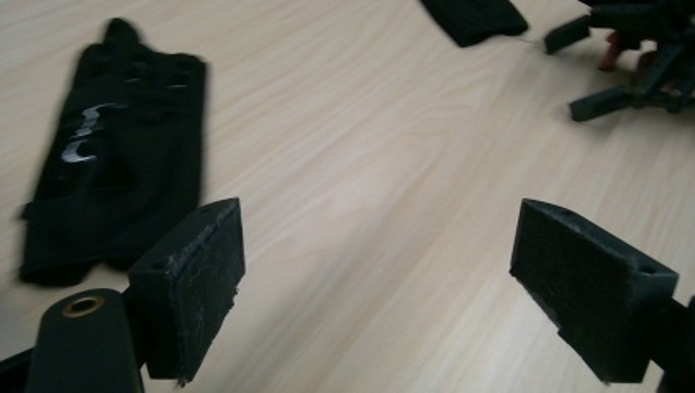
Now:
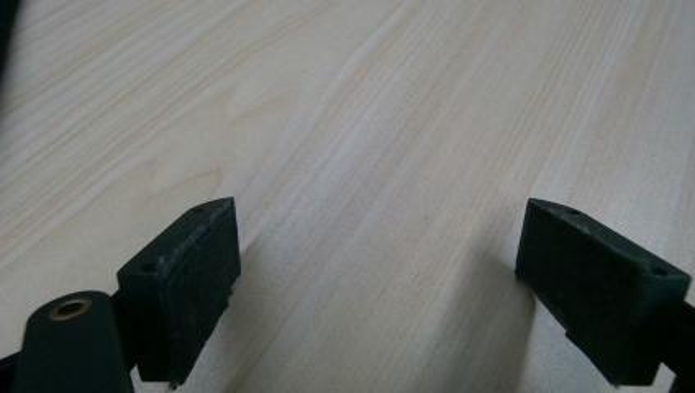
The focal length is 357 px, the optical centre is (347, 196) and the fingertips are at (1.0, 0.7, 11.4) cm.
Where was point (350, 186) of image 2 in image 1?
[391, 271]
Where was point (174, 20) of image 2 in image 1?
[296, 144]
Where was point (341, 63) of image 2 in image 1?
[393, 192]
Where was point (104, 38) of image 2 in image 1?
[256, 150]
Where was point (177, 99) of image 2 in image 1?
[301, 201]
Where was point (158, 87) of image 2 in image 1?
[289, 191]
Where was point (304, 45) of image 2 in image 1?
[372, 176]
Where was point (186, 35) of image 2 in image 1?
[303, 157]
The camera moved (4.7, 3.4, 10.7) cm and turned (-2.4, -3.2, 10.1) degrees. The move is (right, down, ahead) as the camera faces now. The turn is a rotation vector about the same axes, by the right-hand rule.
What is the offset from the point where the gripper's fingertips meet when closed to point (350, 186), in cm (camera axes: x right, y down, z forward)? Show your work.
Match in image 1: (391, 271)
Lens distortion: small
Corrected for the turn = (391, 271) rotated by (2.4, 3.2, -10.1) degrees = (422, 246)
Disparity in x = 422 - 350 = 72 px
Pixels from centre = 422 - 347 = 75 px
Depth = (focal length * move right - pixels from centre * move ahead) / disparity = (357 * 4.7 - 75 * 10.7) / 72 = (1677.9 - 802.5) / 72 = 875.4 / 72 = 12.2 cm
Right of the camera = (x - centre x) * depth / focal length = (350 - 347) * 12.2 / 357 = 0.1 cm
Down from the camera = (y - centre y) * depth / focal length = (186 - 196) * 12.2 / 357 = -0.3 cm
Offset = (right, down, depth) - fingertips = (0.1, -0.3, 12.2) - (1.0, 0.7, 11.4) = (-0.9, -1.0, 0.8) cm
Would closing now pinch that exact spot? maybe
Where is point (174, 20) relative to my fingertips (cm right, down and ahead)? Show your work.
Match in image 1: (296, 144)
Lens distortion: small
Corrected for the turn = (296, 144) rotated by (2.4, 3.2, -10.1) degrees = (306, 137)
Disparity in x = 306 - 174 = 132 px
Pixels from centre = 306 - 347 = -41 px
Depth = (focal length * move right - pixels from centre * move ahead) / disparity = (357 * 4.7 - (-41) * 10.7) / 132 = (1677.9 - (-438.7)) / 132 = 2116.6 / 132 = 16.0 cm
Right of the camera ≈ -7.9 cm
Down from the camera ≈ -8.0 cm
Offset = (right, down, depth) - fingertips = (-7.9, -8.0, 16.0) - (1.0, 0.7, 11.4) = (-8.9, -8.7, 4.6) cm
Would closing now pinch that exact spot? no
